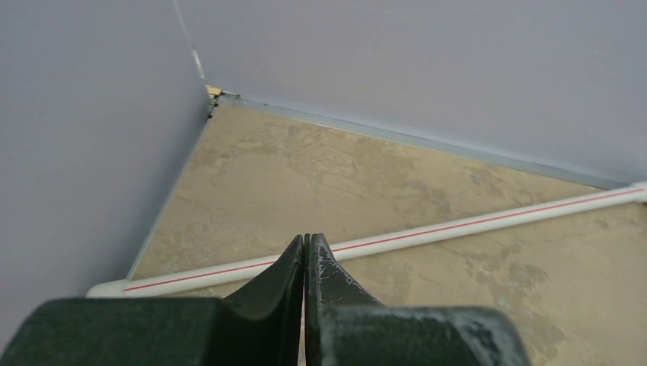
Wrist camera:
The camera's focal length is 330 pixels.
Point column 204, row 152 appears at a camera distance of 56.0 centimetres.
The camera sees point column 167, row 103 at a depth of 51.9 centimetres.
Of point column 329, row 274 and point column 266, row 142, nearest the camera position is point column 329, row 274.
